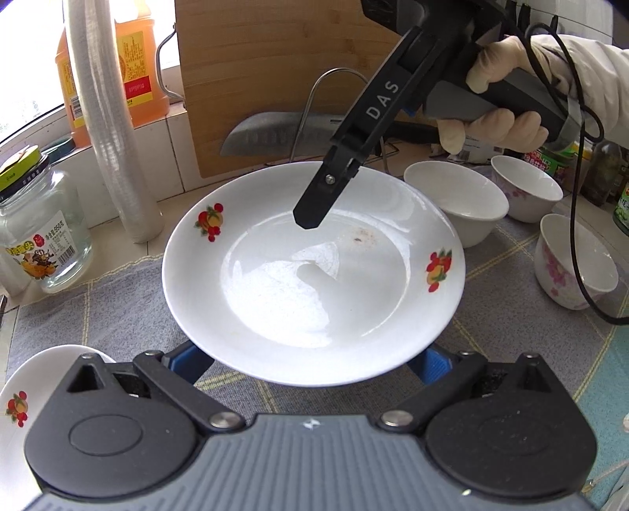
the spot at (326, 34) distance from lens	259 mm
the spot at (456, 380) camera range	76 mm
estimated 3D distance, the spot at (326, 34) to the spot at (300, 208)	252 mm
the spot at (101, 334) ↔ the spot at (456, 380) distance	262 mm
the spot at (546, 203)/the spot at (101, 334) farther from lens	the spot at (546, 203)
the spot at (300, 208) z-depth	161 mm
